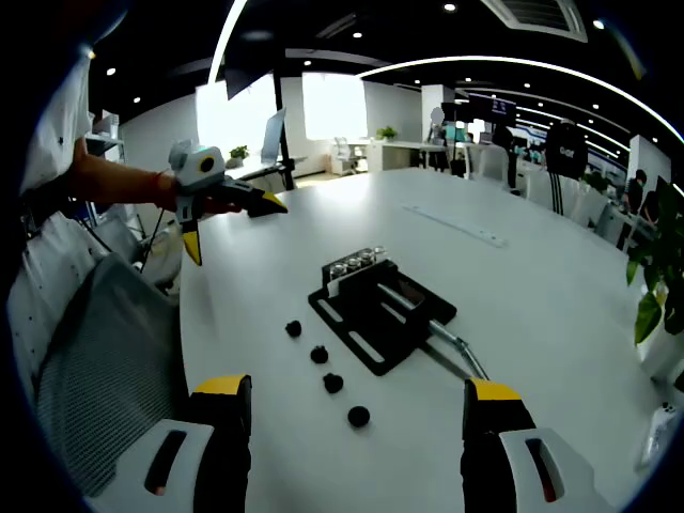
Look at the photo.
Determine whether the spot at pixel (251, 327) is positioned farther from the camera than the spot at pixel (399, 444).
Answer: yes
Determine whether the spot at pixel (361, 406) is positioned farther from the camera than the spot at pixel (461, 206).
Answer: no
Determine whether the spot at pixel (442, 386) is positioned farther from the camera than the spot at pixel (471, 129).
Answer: no
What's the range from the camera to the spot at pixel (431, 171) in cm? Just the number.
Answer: 108.4
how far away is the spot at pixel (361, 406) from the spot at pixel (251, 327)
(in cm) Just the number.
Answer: 17.5
